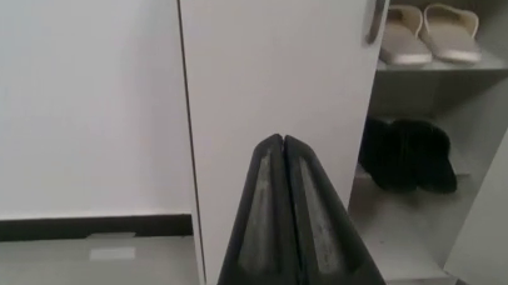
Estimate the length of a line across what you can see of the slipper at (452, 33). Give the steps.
Actual size ≈ 9.1 cm
Opposite edges: (421, 33), (476, 33)
Size in the image = 476 - 421 = 55 px
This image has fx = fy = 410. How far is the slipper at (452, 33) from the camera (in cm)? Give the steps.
Distance = focal length × actual size / size in the image = 410 × 9.1 / 55 = 67.8 cm
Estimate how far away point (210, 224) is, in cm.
72.2
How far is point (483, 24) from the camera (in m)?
0.699
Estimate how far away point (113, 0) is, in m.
0.720
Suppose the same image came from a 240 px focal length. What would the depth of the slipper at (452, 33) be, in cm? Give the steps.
Distance = focal length × actual size / size in the image = 240 × 9.1 / 55 = 39.7 cm
